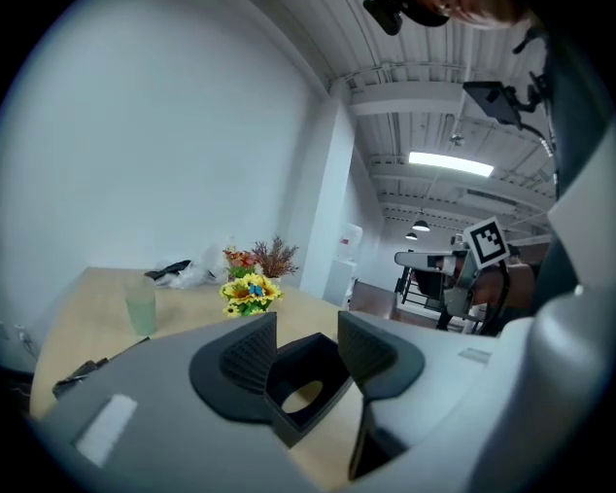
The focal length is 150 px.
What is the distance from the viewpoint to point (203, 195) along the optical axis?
0.672 metres

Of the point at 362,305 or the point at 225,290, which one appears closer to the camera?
the point at 225,290

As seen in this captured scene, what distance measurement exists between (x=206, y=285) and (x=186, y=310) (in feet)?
0.708

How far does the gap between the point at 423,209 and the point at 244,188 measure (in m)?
4.589

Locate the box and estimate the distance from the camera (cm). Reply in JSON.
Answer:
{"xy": [311, 377], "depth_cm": 29.2}

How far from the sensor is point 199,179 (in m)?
0.630

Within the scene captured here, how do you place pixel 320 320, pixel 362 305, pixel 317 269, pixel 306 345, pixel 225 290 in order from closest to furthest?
pixel 306 345 → pixel 225 290 → pixel 320 320 → pixel 317 269 → pixel 362 305

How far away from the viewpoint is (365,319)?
0.078m

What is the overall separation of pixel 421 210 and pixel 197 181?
4.918 m

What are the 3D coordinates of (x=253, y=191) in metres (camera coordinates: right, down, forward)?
(-0.370, -0.373, 0.918)

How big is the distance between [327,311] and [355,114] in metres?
2.058

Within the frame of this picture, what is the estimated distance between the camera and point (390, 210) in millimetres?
4416

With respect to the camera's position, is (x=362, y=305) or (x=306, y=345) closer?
(x=306, y=345)

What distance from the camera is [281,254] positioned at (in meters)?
0.692

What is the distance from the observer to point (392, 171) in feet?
8.344

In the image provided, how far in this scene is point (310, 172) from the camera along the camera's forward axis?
1.202m

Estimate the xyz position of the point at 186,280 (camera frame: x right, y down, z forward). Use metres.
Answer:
(-0.511, 0.144, 0.504)

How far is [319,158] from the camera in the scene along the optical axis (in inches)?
45.89
